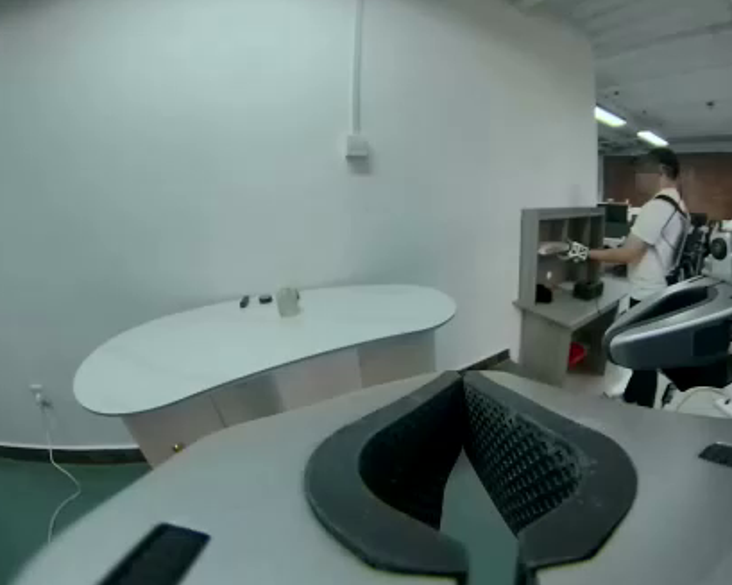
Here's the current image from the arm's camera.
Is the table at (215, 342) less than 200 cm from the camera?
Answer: yes
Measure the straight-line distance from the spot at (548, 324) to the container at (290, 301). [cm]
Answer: 139.7
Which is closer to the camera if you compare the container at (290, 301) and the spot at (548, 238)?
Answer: container at (290, 301)
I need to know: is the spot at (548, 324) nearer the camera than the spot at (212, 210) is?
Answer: no
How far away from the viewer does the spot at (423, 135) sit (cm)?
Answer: 110.4
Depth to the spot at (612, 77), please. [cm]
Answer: 155.5
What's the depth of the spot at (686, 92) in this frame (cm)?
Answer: 113.7
